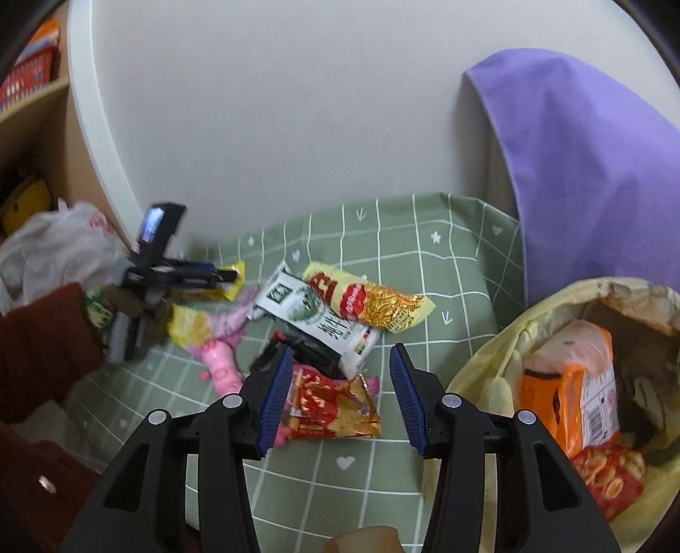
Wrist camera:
Seen from the camera, the green grid-patterned bedsheet at (459, 337) lies at a depth of 9 inches.
Measured from the camera, the red crinkled wrapper at (331, 404) is 8 inches away.
The camera sees the white-and-green pouch at (323, 323) at a depth of 11 inches.
